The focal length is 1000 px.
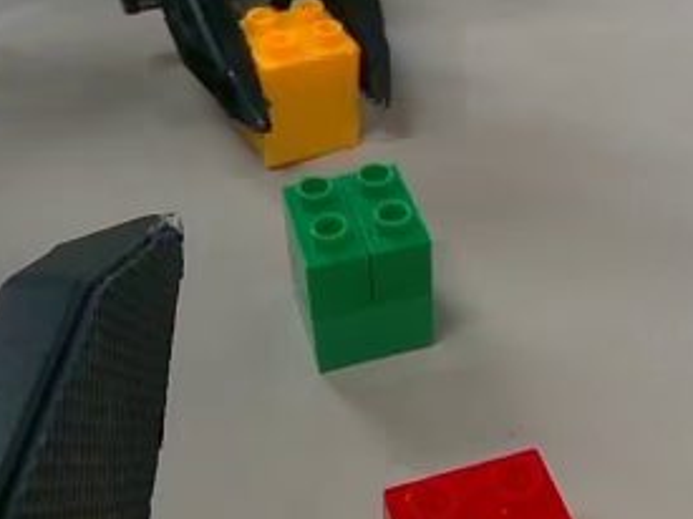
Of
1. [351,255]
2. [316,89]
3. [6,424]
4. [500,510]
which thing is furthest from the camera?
[316,89]

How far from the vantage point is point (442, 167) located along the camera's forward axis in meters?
0.307

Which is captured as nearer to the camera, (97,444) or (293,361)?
(97,444)

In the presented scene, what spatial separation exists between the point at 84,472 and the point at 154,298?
0.078ft

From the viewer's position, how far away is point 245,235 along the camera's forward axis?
0.951 feet

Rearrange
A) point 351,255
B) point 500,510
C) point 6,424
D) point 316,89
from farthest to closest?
point 316,89 → point 351,255 → point 500,510 → point 6,424

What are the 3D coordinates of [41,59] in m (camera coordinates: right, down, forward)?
(-0.111, -0.073, 0.364)

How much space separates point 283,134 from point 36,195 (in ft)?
0.255

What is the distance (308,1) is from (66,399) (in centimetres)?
24.4

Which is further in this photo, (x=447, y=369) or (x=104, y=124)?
(x=104, y=124)

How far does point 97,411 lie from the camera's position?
3.05 inches

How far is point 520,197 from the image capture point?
0.294m

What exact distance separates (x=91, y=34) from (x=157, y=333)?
0.997 ft

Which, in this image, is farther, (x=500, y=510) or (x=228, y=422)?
(x=228, y=422)

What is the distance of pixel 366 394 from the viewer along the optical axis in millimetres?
246

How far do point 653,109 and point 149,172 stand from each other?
0.162 meters

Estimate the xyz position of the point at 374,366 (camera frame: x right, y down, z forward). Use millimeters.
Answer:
(7, 26, 253)

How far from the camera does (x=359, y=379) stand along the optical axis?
24.9 centimetres

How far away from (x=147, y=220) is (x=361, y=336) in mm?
150

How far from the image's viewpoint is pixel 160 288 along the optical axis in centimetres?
9.8

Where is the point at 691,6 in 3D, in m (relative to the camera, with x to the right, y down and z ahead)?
(0.130, -0.095, 0.368)

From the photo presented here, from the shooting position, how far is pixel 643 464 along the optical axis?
226mm

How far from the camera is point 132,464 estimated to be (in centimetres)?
8.8
